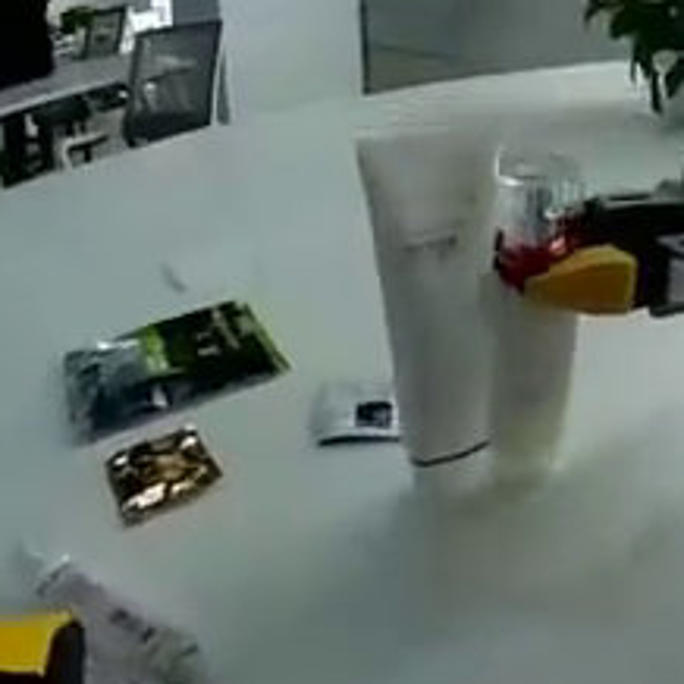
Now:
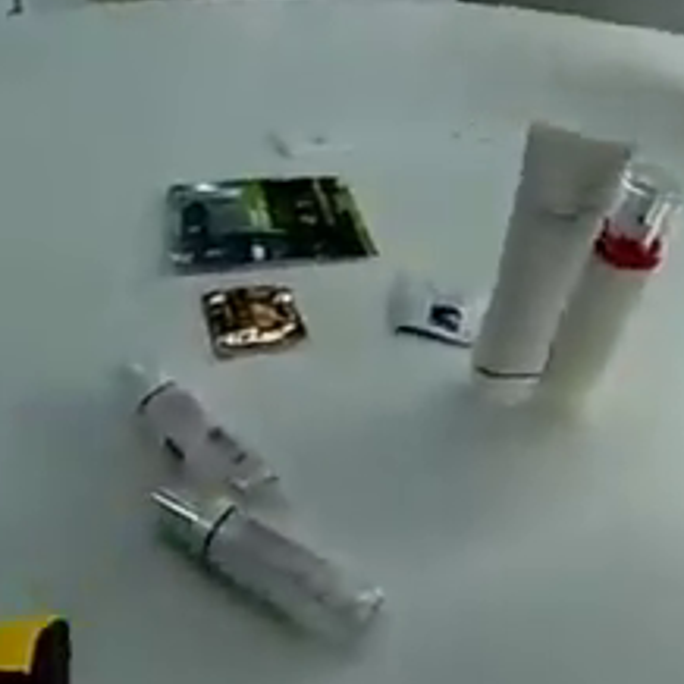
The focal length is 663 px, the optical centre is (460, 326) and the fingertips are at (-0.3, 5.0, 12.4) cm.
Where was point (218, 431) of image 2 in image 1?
[120, 610]
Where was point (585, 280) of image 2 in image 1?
[496, 314]
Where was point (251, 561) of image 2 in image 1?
out of view
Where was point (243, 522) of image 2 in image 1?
out of view
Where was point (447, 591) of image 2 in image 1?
out of view
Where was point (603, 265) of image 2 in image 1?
[507, 286]
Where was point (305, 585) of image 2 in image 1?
out of view
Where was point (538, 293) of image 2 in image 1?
[449, 347]
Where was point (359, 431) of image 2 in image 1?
[292, 571]
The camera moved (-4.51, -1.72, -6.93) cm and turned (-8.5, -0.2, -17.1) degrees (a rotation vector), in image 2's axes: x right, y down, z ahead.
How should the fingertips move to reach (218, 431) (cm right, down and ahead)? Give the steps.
Same point in image 1: (120, 610)
Lens distortion: too large to triangulate
Depth by eye ≈ 32.1 cm
Right of the camera ≈ -12.4 cm
Down from the camera ≈ 5.4 cm
Offset = (right, down, depth) − fingertips = (-12.4, 5.4, 32.1) − (-0.3, 5.0, 12.4) = (-12.1, 0.4, 19.7) cm
Between the fingers? no
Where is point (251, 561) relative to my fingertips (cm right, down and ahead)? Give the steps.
Same point in image 1: out of view, so can't triangulate
Depth by eye ≈ 27.8 cm
Right of the camera ≈ -9.5 cm
Down from the camera ≈ 10.7 cm
Offset = (right, down, depth) − fingertips = (-9.5, 10.7, 27.8) − (-0.3, 5.0, 12.4) = (-9.2, 5.7, 15.4) cm
Between the fingers? no
